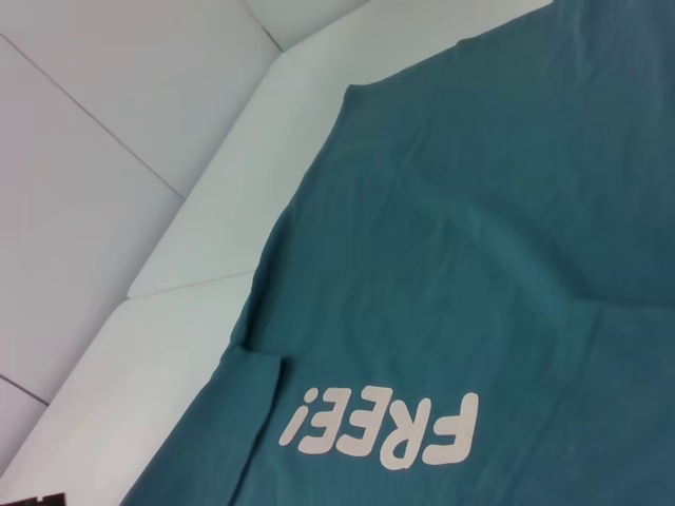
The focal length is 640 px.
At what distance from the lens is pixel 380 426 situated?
44.0 cm

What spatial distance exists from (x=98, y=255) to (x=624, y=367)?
2.674 feet

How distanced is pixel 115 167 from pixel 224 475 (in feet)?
2.080

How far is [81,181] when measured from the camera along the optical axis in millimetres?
964

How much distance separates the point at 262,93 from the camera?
117.5 centimetres

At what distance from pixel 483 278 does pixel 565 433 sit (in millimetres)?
145

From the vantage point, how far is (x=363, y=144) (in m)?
0.747

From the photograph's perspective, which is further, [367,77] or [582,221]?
[367,77]

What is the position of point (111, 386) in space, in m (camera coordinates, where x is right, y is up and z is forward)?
(-0.283, -0.160, 0.784)

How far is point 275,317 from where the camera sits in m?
0.630

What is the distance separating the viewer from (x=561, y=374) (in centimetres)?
37.1

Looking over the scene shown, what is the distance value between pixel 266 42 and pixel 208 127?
236 mm

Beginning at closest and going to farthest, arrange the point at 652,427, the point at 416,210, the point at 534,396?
the point at 652,427
the point at 534,396
the point at 416,210

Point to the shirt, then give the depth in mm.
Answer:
[506,211], 497 mm

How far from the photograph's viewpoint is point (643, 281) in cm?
37.4

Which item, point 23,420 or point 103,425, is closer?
point 103,425

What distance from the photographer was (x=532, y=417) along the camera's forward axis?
14.37 inches

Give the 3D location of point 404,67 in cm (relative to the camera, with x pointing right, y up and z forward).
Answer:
(7.8, 23.9, 81.7)
